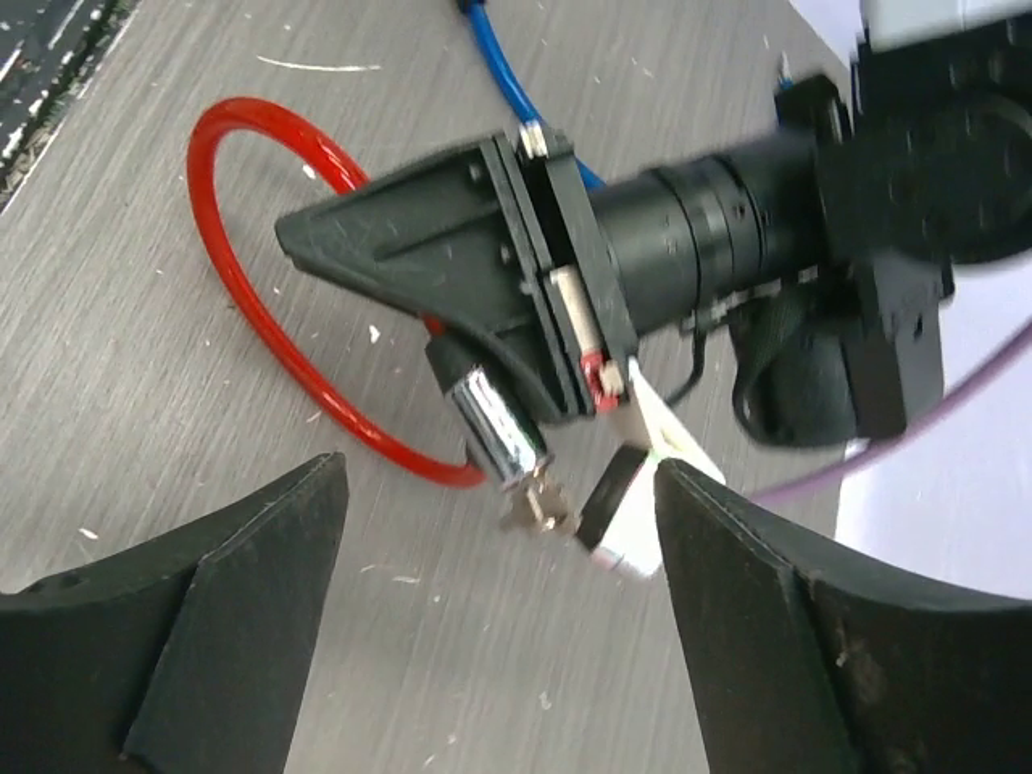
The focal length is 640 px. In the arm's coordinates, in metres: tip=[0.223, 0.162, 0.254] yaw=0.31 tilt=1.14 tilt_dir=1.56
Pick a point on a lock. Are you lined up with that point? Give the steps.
Lock: pixel (494, 426)
Where the gripper would land if lowered vertically: (250, 485)
Error right in the image ≈ 0.036 m
Error up in the image ≈ 0.018 m
Image right, in the arm's axes = (cos(yaw), sin(yaw)) = (cos(0.31), sin(0.31)) = (0.952, 0.305)
Image up, in the arm's axes = (-sin(yaw), cos(yaw)) = (-0.305, 0.952)
Move = error right × image right + error up × image up = 0.036 × (0.952, 0.305) + 0.018 × (-0.305, 0.952) = (0.029, 0.028) m
Goal = tip + move = (0.223, 0.162) + (0.029, 0.028) = (0.252, 0.190) m
Distance to move = √(0.029² + 0.028²) = 0.040 m
Lined up (within 0.02 m)? 0.040 ≥ 0.02, so no
